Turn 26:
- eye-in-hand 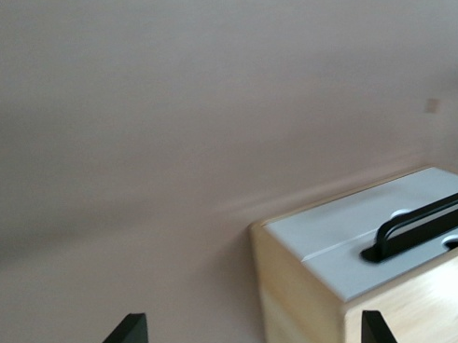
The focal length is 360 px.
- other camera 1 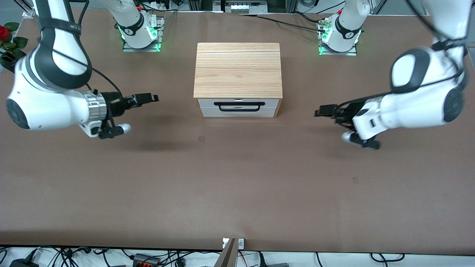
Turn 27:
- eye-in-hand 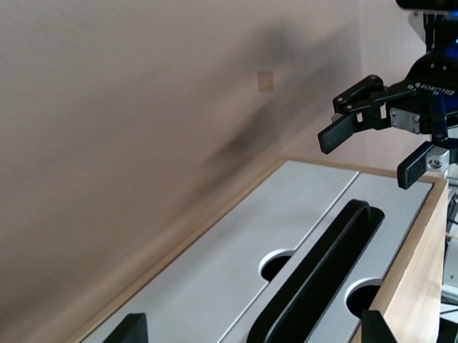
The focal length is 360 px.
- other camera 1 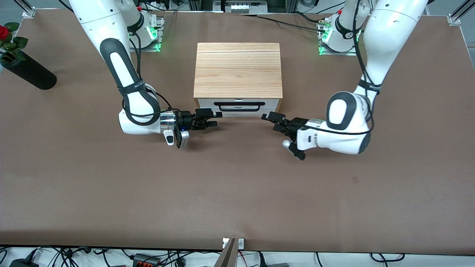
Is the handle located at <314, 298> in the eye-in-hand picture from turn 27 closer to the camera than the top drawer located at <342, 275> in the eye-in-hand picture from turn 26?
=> Yes.
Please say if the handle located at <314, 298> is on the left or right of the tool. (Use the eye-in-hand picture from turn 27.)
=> right
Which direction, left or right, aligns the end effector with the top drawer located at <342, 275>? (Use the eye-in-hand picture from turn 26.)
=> right
